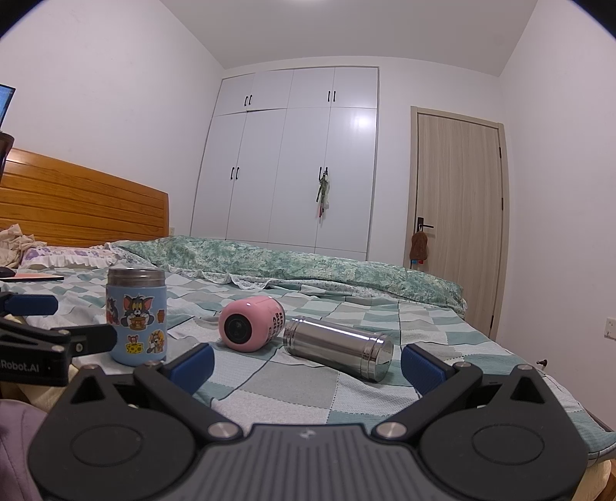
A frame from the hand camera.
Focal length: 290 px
(1) Locate a steel cup with one point.
Solution: [339, 347]
(2) Can you tell how far the pink cup is from the camera? Reply in plain English.
Solution: It's about 0.41 m away.
